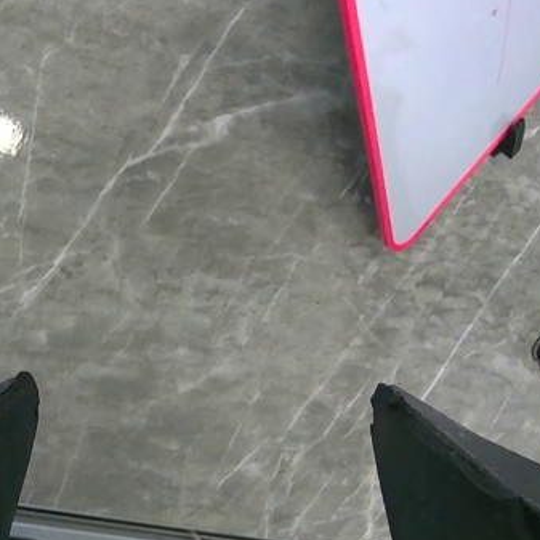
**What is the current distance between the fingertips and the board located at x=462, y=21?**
I estimate 28.8 cm.

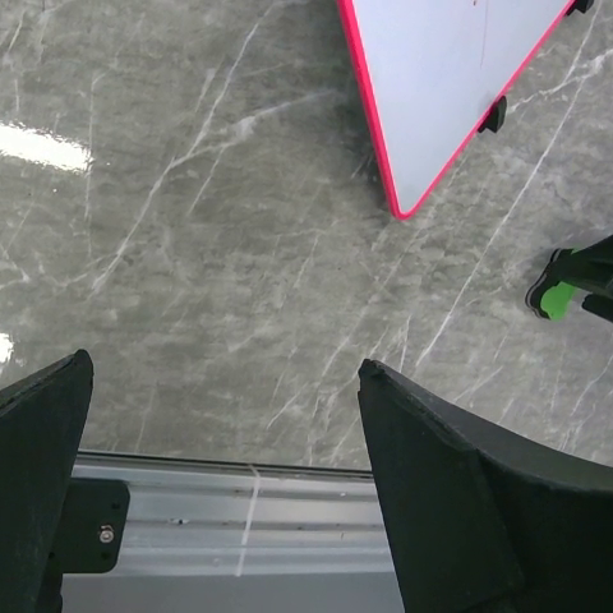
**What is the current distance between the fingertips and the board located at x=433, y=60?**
I estimate 27.9 cm.

